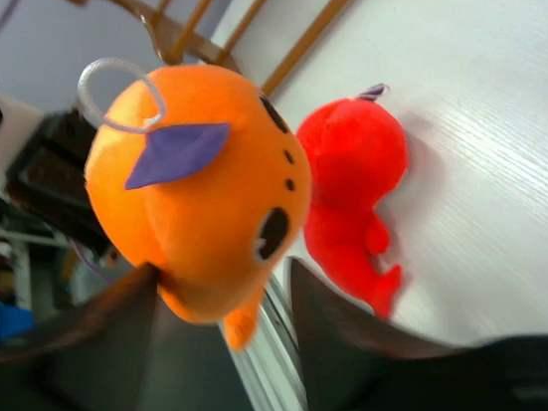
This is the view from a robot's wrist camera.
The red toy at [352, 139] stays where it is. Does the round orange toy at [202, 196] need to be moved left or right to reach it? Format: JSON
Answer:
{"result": "right"}
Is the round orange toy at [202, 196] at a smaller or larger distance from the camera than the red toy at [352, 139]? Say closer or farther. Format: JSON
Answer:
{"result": "closer"}
